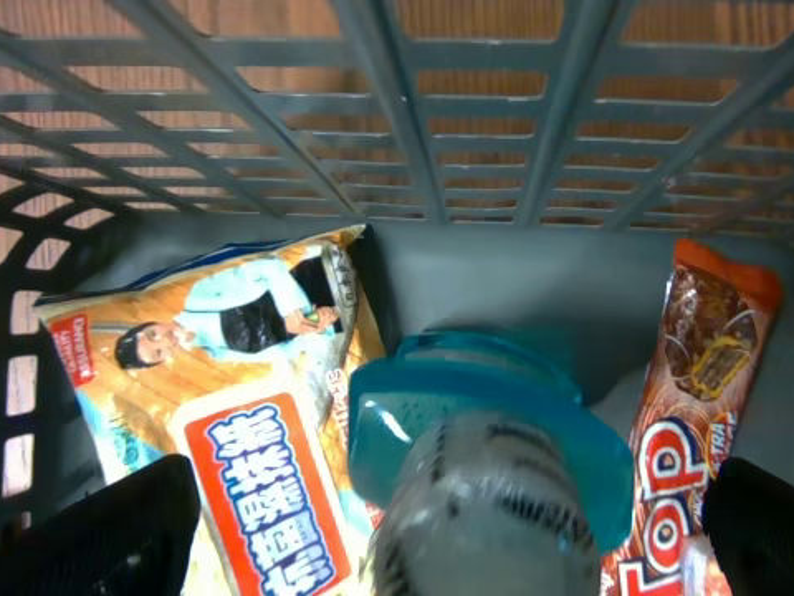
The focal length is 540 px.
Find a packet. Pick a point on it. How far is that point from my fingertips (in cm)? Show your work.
Where the fingertips would meet: at (443, 488), depth: about 9.5 cm
Packet: at (727, 295), depth: about 22.3 cm
Ahead = object depth - fingertip depth = 22.3 - 9.5 = 12.8 cm
Right of the fingertips: about 11.7 cm
Down from the fingertips: about -3.5 cm
Straight-line distance = sqrt(ahead^2 + right^2 + down^2) = sqrt(12.8^2 + 11.7^2 + (-3.5)^2) = 17.7 cm
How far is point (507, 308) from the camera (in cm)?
24.1
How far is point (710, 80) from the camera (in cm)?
10.0
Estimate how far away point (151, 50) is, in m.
0.099
